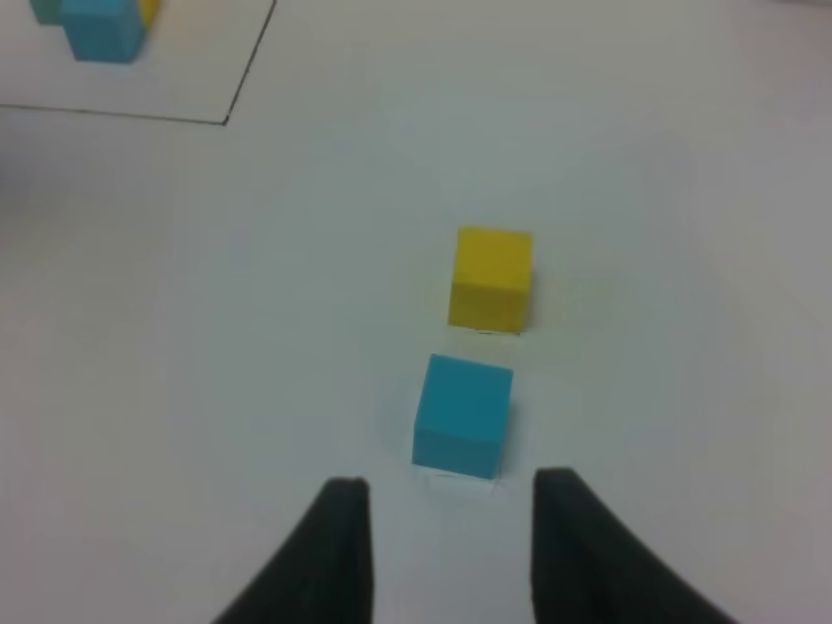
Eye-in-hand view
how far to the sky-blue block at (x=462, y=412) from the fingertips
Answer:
24.7 cm
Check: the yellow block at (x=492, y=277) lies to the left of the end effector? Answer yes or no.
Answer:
no
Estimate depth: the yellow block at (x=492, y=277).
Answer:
41.3 cm
